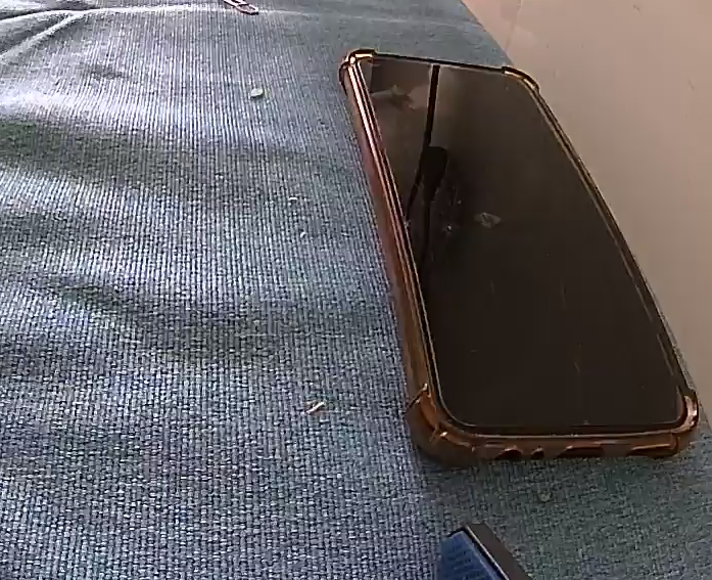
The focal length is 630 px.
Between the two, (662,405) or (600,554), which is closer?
(600,554)

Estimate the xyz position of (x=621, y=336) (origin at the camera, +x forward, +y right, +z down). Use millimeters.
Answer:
(158, 72, 10)

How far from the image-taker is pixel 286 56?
0.770 ft

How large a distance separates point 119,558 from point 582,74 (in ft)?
1.354

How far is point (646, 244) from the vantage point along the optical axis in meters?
0.353

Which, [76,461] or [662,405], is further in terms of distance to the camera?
[662,405]

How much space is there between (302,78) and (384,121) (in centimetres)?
4.3

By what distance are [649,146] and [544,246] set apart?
0.735 feet

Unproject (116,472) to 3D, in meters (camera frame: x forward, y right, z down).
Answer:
(0.113, -0.046, 0.036)

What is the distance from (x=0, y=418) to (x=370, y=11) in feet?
0.816

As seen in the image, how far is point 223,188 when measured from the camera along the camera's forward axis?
0.174 metres

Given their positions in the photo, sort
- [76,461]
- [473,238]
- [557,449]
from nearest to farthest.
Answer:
[76,461] < [557,449] < [473,238]

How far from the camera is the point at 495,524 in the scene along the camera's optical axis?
12.4 centimetres

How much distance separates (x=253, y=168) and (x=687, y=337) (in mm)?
264

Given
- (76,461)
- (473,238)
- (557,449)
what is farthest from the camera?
(473,238)

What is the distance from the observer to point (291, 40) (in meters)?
0.245

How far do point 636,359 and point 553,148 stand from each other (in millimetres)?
85

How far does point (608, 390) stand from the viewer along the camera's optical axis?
14.5 centimetres

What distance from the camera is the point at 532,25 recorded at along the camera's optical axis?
0.452 m

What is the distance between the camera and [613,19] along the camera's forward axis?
14.07 inches

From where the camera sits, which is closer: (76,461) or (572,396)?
(76,461)

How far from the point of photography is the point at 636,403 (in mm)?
144

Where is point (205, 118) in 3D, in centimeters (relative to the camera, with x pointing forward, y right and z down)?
(19.7, -4.7, -5.7)
